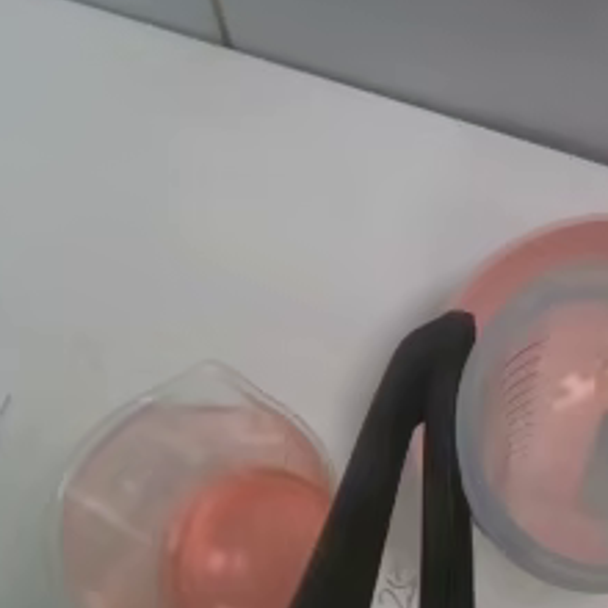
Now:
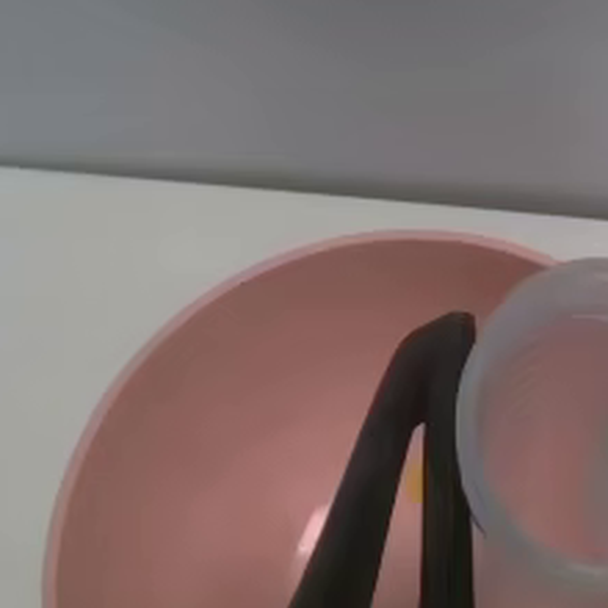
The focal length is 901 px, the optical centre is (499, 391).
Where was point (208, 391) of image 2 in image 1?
[501, 293]
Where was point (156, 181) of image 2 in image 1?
[429, 108]
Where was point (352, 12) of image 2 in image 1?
out of view
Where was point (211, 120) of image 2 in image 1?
[496, 78]
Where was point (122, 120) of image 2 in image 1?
[426, 62]
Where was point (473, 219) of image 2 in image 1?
out of view
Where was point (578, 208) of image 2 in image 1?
out of view
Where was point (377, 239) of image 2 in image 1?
out of view
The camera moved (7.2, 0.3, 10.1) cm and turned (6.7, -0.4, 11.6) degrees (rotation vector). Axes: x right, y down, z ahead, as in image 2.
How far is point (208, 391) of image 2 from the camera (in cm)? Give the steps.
In image 1: (501, 293)
Lens distortion: small
With the camera's turn undone = (501, 293) rotated by (-6.7, 0.4, -11.6) degrees = (498, 399)
Disparity in x = 498 - 208 = 290 px
Pixels from centre = 498 - 499 = -1 px
Depth = (focal length × move right - pixels from centre × move ahead) / disparity = (901 × 7.2 - (-1) × 10.1) / 290 = (6487.2 - (-10.1)) / 290 = 6497.3 / 290 = 22.4 cm
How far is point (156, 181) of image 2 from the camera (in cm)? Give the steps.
In image 1: (429, 108)
Lens distortion: small
With the camera's turn undone = (429, 108) rotated by (-6.7, 0.4, -11.6) degrees = (394, 238)
Disparity in x = 394 - 156 = 238 px
Pixels from centre = 394 - 499 = -105 px
Depth = (focal length × move right - pixels from centre × move ahead) / disparity = (901 × 7.2 - (-105) × 10.1) / 238 = (6487.2 - (-1060.5)) / 238 = 7547.7 / 238 = 31.7 cm
